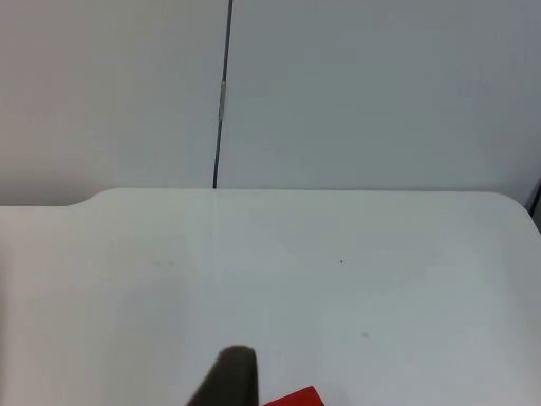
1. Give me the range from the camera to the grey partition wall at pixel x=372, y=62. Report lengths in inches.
25.4
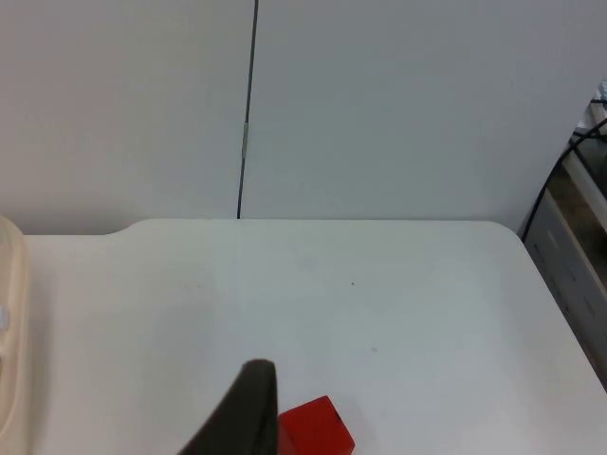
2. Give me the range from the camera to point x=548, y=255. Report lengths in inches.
34.7
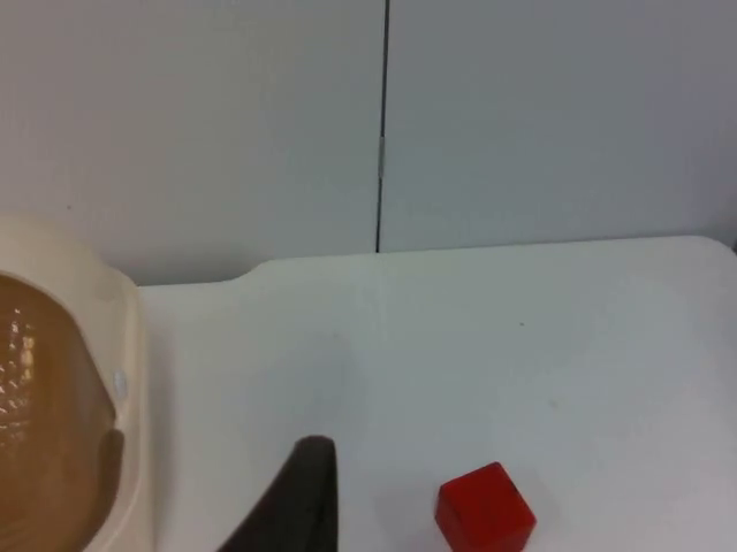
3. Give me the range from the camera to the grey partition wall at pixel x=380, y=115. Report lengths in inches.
24.4
